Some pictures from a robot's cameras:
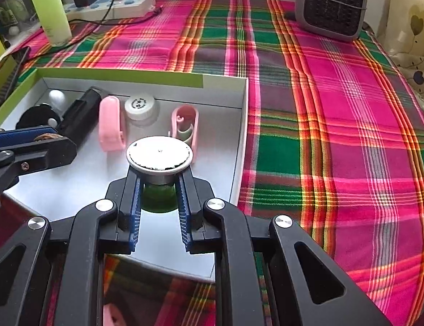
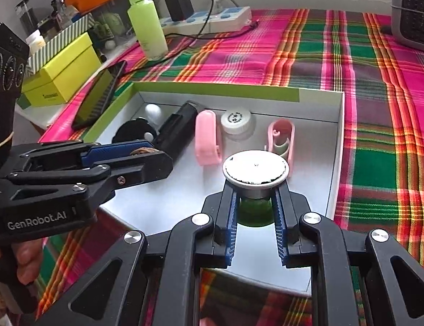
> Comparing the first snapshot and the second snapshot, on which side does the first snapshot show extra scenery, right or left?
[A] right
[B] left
A
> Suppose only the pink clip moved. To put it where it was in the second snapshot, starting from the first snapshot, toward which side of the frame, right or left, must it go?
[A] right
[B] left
A
